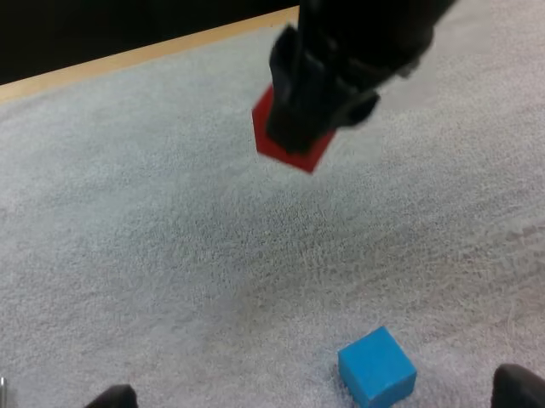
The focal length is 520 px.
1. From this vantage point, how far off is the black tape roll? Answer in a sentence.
I don't see the black tape roll anywhere in the frame.
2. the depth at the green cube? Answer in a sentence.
I can't answer that: there isn't a green cube in the photo.
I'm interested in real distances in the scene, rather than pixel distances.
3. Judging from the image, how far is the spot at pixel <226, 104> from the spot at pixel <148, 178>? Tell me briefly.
Just about 11.5 cm.
